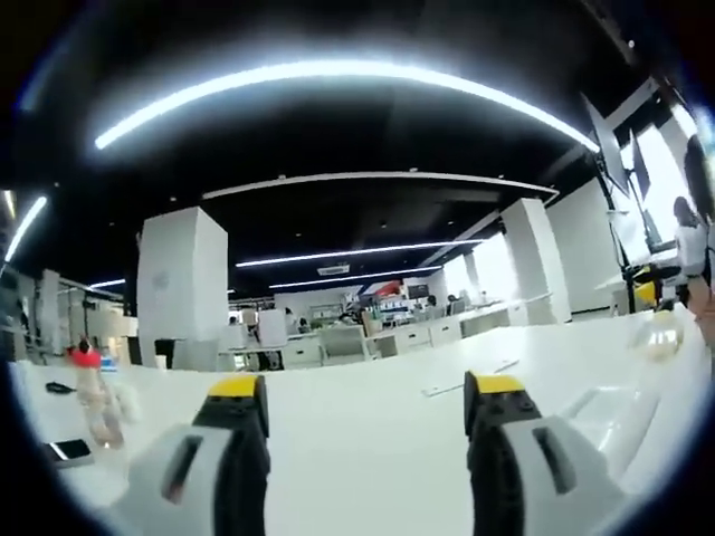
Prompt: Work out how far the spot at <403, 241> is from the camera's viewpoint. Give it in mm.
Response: 5282 millimetres

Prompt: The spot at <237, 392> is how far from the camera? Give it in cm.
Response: 8.0 centimetres

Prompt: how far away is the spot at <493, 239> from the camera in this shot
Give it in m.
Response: 5.392 metres

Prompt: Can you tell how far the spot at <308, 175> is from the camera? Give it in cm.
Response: 267.1 centimetres

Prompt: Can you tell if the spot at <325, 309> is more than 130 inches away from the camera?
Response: yes

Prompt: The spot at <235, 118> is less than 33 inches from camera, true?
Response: no

